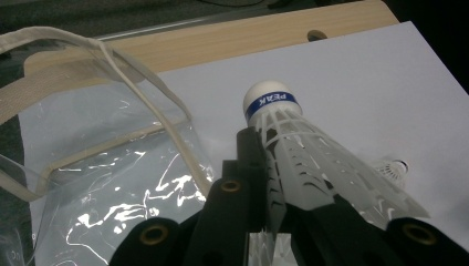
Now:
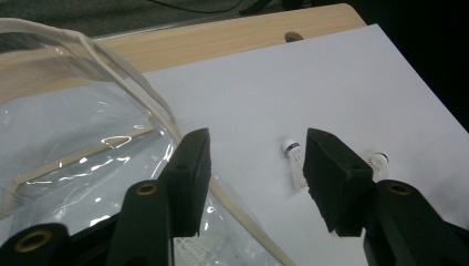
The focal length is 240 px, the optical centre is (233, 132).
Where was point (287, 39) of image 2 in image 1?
[309, 38]
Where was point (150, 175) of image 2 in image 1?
[166, 168]
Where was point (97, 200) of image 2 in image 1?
[117, 188]
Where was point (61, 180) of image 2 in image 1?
[86, 168]
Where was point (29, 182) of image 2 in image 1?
[60, 169]
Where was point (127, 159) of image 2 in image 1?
[144, 153]
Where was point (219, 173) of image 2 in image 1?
hidden
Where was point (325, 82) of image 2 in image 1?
[347, 84]
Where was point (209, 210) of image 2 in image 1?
hidden
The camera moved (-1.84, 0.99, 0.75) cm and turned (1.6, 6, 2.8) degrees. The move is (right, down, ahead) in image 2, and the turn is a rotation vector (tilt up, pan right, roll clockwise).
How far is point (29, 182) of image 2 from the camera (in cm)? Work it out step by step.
Match in image 1: (60, 169)
Lens distortion: small
Corrected for the turn = (60, 169) rotated by (-1.6, -6, -2.8) degrees = (20, 189)
Disparity in x = 20 − 29 = -9 px, too small to triangulate
Depth ≈ 28.0 cm
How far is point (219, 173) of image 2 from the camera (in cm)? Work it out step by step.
Match in image 1: hidden, so can't triangulate
Depth ≈ 34.6 cm
